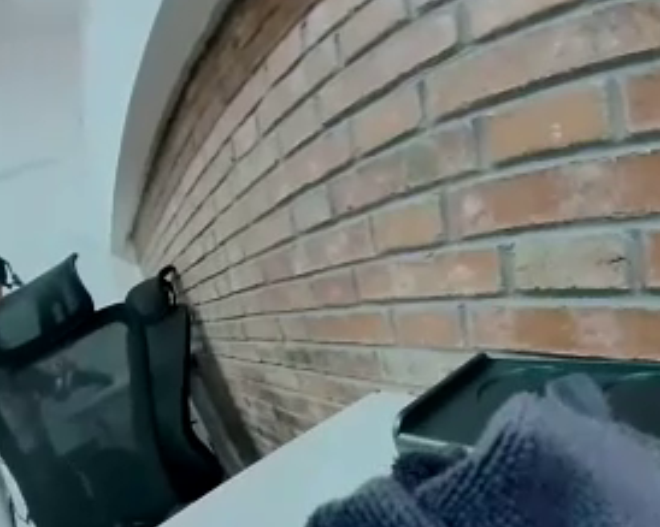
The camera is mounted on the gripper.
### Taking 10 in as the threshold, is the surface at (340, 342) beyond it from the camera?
Yes

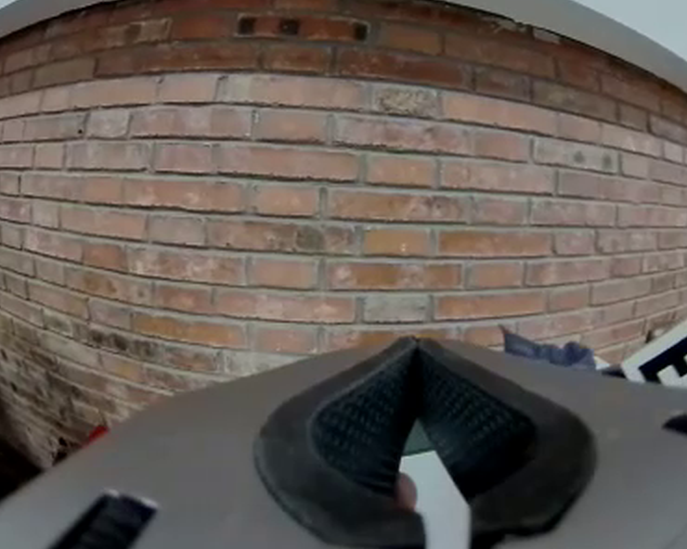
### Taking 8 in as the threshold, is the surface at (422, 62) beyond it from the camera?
Yes

